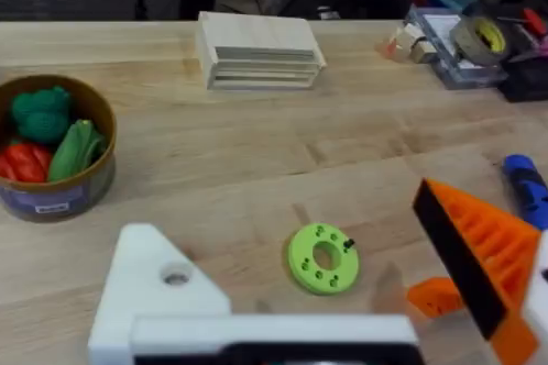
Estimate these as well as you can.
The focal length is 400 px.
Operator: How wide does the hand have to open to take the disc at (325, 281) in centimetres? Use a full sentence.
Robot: The disc at (325, 281) is approximately 9.1 centimeters in width.
